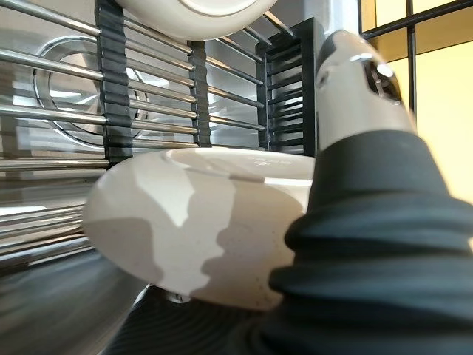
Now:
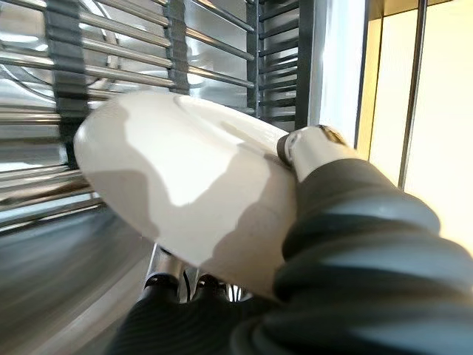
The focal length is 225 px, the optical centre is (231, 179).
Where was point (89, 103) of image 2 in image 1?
[133, 151]
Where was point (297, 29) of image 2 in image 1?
[301, 82]
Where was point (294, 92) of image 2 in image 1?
[301, 133]
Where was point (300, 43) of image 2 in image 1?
[304, 92]
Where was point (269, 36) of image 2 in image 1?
[276, 88]
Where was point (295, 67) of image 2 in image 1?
[301, 112]
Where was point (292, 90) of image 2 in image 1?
[299, 131]
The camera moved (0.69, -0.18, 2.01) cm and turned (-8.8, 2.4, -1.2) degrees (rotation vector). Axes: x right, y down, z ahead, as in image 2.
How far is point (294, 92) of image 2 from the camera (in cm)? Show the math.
Same point in image 1: (301, 133)
Lens distortion: small
Corrected for the turn = (301, 133) rotated by (8.8, -2.4, 1.2) degrees = (295, 98)
Shift in y = 98 - 92 = 6 px, too small to triangulate
Depth ≈ 24.1 cm
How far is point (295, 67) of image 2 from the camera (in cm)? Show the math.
Same point in image 1: (301, 112)
Lens distortion: small
Corrected for the turn = (301, 112) rotated by (8.8, -2.4, 1.2) degrees = (296, 75)
Shift in y = 75 - 67 = 8 px, too small to triangulate
Depth ≈ 23.6 cm
